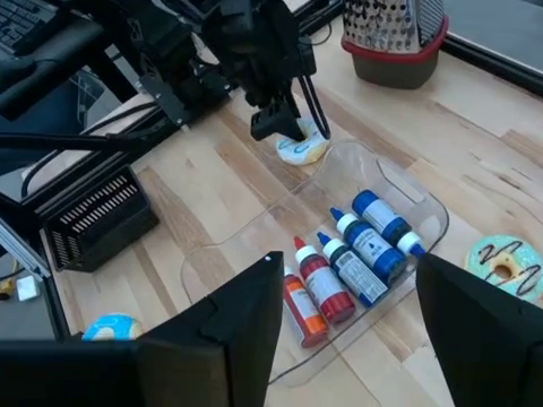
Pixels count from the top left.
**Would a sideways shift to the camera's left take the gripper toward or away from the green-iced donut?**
away from

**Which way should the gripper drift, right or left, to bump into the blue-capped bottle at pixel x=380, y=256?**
right

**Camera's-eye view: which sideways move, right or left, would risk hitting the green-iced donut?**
right

